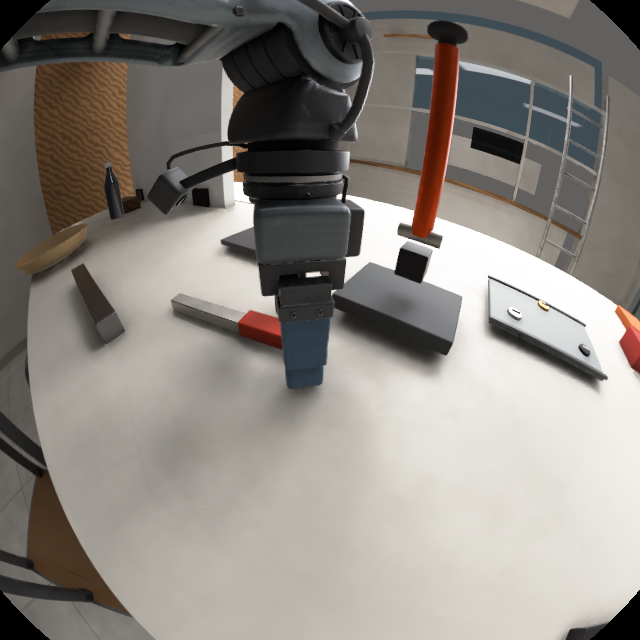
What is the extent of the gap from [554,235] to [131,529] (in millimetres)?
3599

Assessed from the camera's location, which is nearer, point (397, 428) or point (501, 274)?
point (397, 428)

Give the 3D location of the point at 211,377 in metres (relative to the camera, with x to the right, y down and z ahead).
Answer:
(-0.094, 0.050, 0.200)

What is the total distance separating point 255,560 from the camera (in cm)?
9.5

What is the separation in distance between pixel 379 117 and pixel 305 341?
136.49 inches

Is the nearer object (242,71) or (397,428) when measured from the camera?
(242,71)

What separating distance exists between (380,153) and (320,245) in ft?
11.083

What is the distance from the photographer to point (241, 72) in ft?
0.284

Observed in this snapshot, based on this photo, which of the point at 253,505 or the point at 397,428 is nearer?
the point at 253,505

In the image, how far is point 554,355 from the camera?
0.238 metres

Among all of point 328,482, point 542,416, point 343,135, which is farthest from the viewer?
point 542,416

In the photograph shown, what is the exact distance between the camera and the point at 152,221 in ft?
1.900

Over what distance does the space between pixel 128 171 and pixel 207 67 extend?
2.898ft

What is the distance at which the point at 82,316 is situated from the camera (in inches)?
9.70

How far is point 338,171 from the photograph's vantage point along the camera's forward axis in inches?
4.78

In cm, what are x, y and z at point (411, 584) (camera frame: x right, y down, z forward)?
(5.4, 15.6, 8.2)

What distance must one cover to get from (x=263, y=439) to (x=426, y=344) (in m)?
0.166

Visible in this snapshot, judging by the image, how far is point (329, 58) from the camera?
7.3cm

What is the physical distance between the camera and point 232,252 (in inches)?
15.64

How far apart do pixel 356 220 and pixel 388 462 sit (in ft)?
0.543

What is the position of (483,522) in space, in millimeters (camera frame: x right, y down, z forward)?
(113, 139, 107)

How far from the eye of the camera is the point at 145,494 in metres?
0.113

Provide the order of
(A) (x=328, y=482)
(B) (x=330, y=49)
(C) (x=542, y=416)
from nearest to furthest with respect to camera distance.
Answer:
1. (B) (x=330, y=49)
2. (A) (x=328, y=482)
3. (C) (x=542, y=416)
